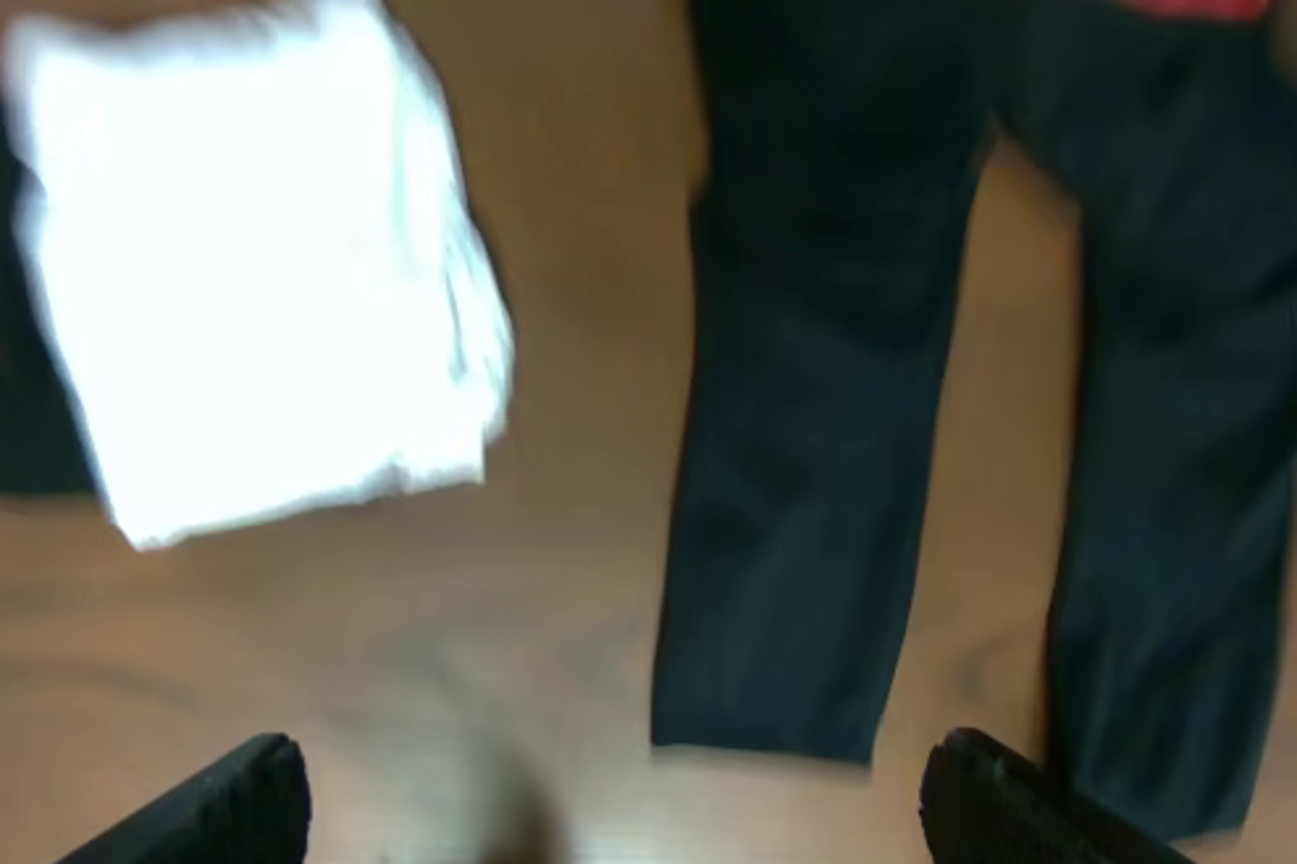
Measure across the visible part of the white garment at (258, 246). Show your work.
Real size ~ 18.8 cm
Edge pixels: (32, 294), (464, 204)
Apparent size = sqrt((464 - 32)**2 + (294 - 204)**2) = 441 px
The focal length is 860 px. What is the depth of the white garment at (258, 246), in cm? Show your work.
Depth = focal length * real size / apparent size = 860 * 18.8 / 441 = 36.7 cm
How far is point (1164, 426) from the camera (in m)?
0.467
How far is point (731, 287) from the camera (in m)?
0.455
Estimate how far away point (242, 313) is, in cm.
36.2
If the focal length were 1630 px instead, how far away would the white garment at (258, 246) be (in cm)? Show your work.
Depth = focal length * real size / apparent size = 1630 * 18.8 / 441 = 69.5 cm
